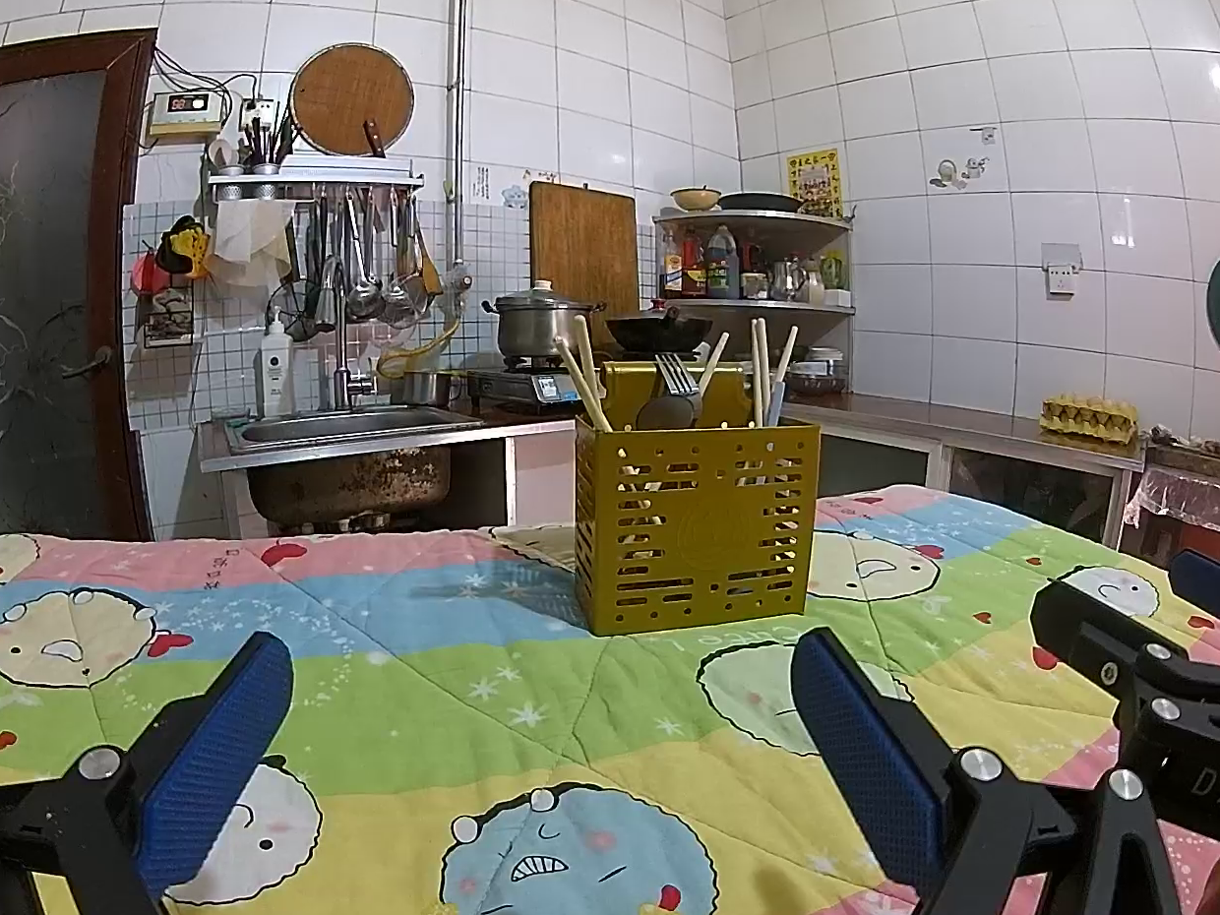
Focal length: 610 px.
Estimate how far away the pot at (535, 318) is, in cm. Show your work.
True span ≈ 24.3 cm
Opposite edges: (497, 337), (587, 303)
Span in pixels = √((587 − 497)² + (337 − 303)²) = 96 px
Distance from the camera = focal length × true span / span in pixels = 610 × 24.3 / 96 = 154.4 cm
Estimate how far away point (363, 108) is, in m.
1.458
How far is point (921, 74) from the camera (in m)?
1.498
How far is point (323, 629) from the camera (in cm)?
35.8
